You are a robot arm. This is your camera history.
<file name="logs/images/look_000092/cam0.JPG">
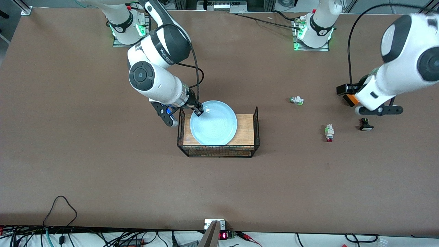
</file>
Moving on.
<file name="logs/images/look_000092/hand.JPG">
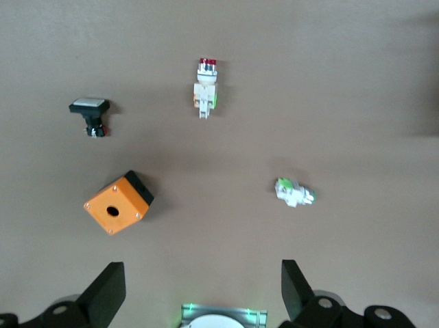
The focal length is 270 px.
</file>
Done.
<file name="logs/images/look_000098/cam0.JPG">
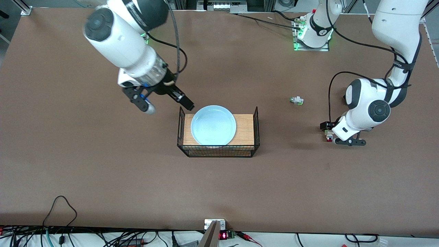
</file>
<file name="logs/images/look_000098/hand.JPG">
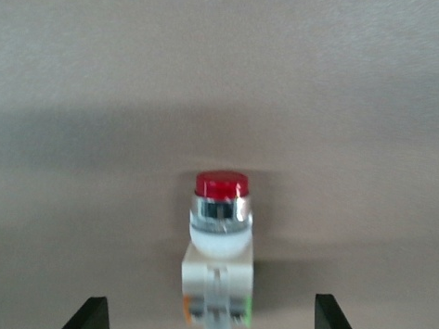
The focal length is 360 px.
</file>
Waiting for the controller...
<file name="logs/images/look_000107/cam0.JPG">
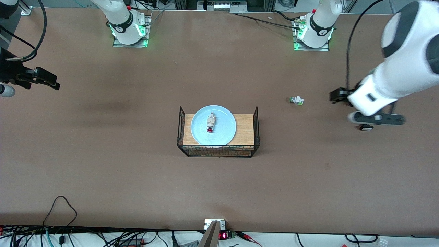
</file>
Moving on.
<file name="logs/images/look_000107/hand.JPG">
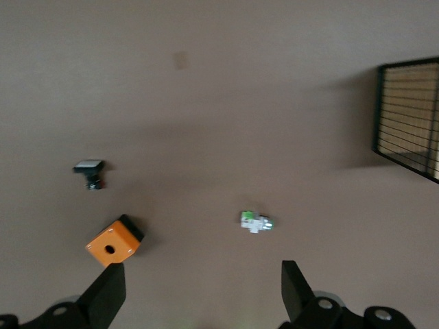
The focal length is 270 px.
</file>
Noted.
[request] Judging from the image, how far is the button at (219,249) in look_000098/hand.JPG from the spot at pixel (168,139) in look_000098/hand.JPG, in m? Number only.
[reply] 0.058
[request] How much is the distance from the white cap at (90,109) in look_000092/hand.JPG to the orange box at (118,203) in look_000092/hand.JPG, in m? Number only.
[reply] 0.154
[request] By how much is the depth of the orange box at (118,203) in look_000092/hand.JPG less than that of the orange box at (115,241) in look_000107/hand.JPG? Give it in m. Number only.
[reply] 0.102
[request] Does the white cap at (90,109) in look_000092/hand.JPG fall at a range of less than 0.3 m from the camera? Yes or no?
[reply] No
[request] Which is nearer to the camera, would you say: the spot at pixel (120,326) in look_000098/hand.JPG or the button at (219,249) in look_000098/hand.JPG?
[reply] button at (219,249) in look_000098/hand.JPG
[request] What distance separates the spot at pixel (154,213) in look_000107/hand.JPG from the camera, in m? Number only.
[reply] 0.584
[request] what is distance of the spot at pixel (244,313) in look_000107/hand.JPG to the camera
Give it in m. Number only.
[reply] 0.654
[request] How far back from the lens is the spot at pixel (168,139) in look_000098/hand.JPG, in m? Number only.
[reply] 0.174
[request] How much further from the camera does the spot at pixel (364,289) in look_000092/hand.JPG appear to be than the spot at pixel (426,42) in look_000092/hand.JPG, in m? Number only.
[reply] 0.190
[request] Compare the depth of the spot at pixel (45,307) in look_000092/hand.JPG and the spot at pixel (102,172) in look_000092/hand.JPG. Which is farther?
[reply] spot at pixel (45,307) in look_000092/hand.JPG
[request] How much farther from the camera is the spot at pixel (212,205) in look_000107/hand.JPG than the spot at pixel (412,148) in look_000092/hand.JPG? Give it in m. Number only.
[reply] 0.152
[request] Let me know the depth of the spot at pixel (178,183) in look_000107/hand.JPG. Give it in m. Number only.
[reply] 0.558
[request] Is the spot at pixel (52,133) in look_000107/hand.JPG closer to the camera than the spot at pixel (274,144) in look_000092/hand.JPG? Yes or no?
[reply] No
